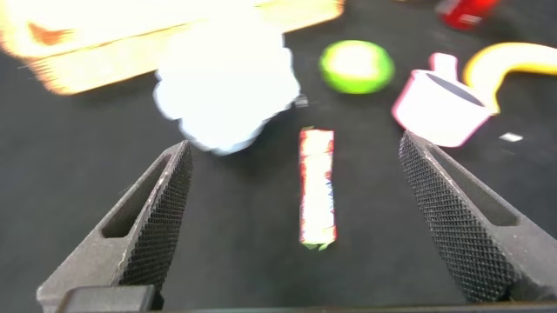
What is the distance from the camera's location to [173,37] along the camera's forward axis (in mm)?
320

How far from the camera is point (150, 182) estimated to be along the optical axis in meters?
0.096

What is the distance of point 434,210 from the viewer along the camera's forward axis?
98mm

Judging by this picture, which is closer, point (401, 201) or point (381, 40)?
point (401, 201)

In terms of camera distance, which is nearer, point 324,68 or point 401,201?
point 401,201

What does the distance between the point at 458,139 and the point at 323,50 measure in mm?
202

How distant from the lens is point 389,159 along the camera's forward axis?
33.8 cm

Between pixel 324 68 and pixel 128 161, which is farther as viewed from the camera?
pixel 324 68

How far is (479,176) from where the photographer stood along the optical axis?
34.4 cm

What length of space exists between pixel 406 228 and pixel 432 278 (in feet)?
0.182

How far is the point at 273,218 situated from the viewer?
300 mm

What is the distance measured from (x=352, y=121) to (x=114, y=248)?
320 mm

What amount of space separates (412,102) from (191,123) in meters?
0.239

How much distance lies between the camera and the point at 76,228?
277mm

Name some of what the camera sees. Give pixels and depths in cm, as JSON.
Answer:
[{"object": "candy bar", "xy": [317, 188], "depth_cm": 30.1}]

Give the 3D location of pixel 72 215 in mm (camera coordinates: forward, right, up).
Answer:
(281, -203, -60)

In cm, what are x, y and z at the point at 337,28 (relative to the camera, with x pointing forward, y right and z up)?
(40.7, 9.3, 18.5)

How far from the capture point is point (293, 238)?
0.963ft
